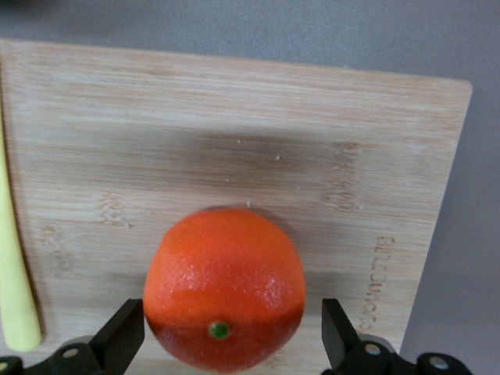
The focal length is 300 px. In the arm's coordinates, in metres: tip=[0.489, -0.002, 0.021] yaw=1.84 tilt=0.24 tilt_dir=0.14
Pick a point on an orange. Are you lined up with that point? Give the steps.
Orange: at (224, 289)
Going straight down, the gripper lands at: (233, 305)
Error right in the image ~ 0.001 m
Error up in the image ~ 0.038 m
Image right, in the arm's axes = (cos(yaw), sin(yaw)) = (cos(1.84), sin(1.84)) = (-0.266, 0.964)
Image up, in the arm's axes = (-sin(yaw), cos(yaw)) = (-0.964, -0.266)
Move = error right * image right + error up * image up = 0.001 * (-0.266, 0.964) + 0.038 * (-0.964, -0.266) = (-0.037, -0.009) m
Target = tip + move = (0.489, -0.002) + (-0.037, -0.009) = (0.452, -0.011) m
Distance to move = sqrt((-0.037)**2 + (-0.009)**2) = 0.038 m
Lined up (within 0.02 m)? 0.038 >= 0.02, so no
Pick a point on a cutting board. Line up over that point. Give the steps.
Cutting board: at (129, 141)
Going straight down, the gripper lands at: (233, 305)
Error right in the image ~ -0.051 m
Error up in the image ~ 0.088 m
Image right, in the arm's axes = (cos(yaw), sin(yaw)) = (cos(1.84), sin(1.84)) = (-0.266, 0.964)
Image up, in the arm's axes = (-sin(yaw), cos(yaw)) = (-0.964, -0.266)
Move = error right * image right + error up * image up = -0.051 * (-0.266, 0.964) + 0.088 * (-0.964, -0.266) = (-0.071, -0.073) m
Target = tip + move = (0.489, -0.002) + (-0.071, -0.073) = (0.418, -0.075) m
Distance to move = sqrt((-0.071)**2 + (-0.073)**2) = 0.102 m
Already lined up (within 0.02 m)? 0.102 >= 0.02, so no
